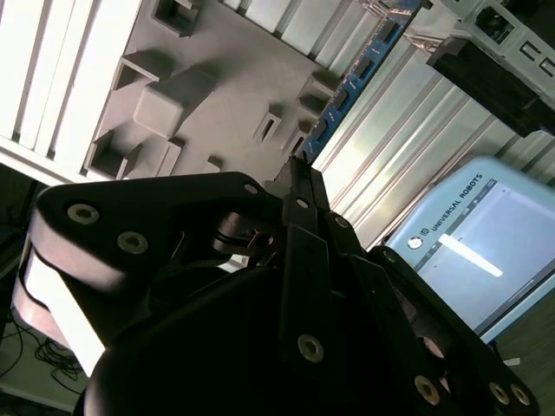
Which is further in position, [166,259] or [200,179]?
[200,179]

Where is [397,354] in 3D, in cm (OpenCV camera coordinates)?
(2.6, 3.2, 7.3)

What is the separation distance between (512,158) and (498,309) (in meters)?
0.22

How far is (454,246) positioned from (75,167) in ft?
1.51

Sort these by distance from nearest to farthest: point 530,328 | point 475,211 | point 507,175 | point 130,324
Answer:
point 130,324 → point 507,175 → point 475,211 → point 530,328

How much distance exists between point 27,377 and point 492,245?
209.8cm

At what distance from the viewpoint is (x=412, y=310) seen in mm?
109

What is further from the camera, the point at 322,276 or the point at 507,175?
the point at 507,175

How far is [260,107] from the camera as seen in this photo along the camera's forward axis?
0.36 meters

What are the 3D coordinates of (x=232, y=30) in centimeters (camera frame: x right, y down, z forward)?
(-4.1, -16.5, 32.1)

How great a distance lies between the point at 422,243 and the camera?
1.322 ft

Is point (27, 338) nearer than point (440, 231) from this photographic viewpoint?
No

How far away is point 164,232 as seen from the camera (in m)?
0.08

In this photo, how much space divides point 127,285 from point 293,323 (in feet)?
0.12

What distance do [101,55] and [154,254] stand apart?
13.51 inches

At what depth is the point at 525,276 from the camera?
44.3cm

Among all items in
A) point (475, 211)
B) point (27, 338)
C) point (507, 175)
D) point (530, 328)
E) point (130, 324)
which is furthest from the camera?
point (530, 328)

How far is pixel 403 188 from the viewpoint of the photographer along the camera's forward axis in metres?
0.40

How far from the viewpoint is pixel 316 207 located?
0.423ft

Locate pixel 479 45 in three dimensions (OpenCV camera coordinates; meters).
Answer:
(0.111, -0.088, 0.186)

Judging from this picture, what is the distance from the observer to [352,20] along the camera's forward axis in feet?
1.04

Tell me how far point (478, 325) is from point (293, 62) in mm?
439

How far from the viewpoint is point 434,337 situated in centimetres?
10.2
